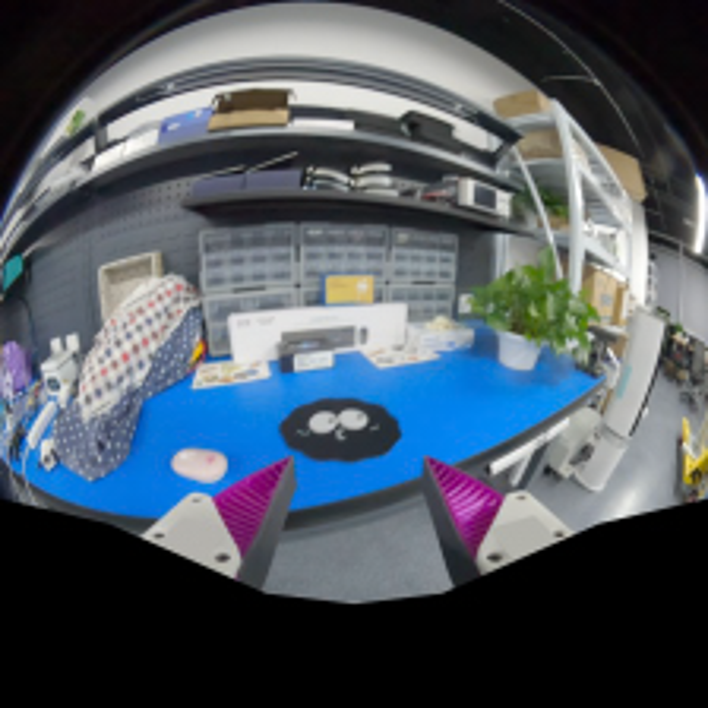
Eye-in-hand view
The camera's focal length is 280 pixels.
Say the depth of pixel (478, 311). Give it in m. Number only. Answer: 0.804
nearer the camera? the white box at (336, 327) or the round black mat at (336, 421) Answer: round black mat
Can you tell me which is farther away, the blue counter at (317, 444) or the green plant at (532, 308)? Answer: green plant
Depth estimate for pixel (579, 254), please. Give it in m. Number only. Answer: 0.698
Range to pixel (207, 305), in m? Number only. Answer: 0.722
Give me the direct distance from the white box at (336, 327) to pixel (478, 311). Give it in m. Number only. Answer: 0.448
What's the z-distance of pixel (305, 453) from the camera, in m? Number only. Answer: 0.426
